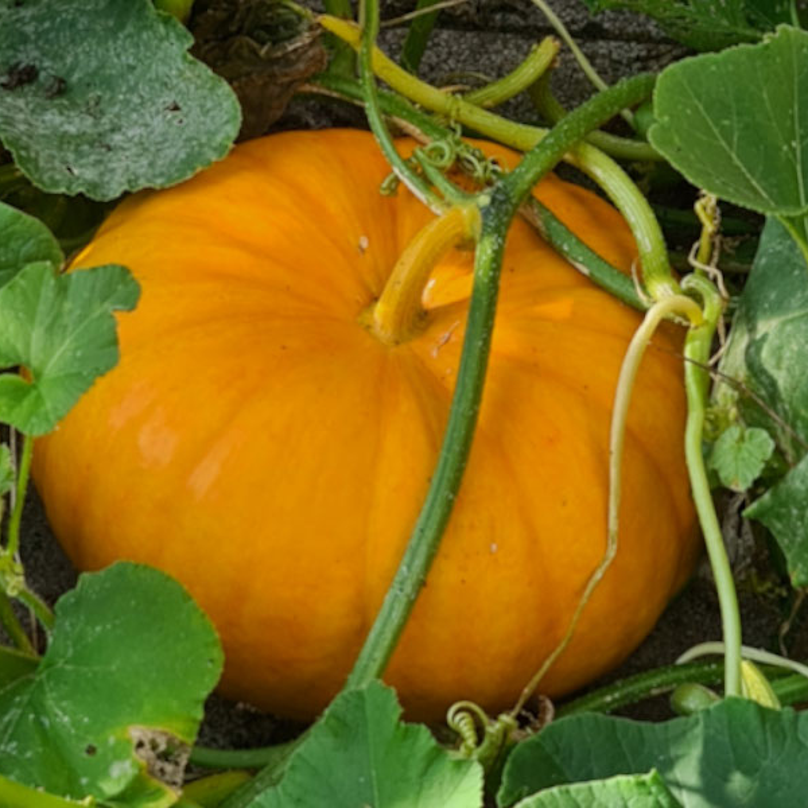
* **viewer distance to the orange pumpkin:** 5 feet
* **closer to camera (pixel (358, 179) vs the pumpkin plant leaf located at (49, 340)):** The pumpkin plant leaf located at (49, 340)
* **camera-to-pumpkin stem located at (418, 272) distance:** 5 feet
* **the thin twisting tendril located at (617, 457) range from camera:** 5 feet
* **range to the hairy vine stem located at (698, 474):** 5 feet
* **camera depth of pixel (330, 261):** 5 feet
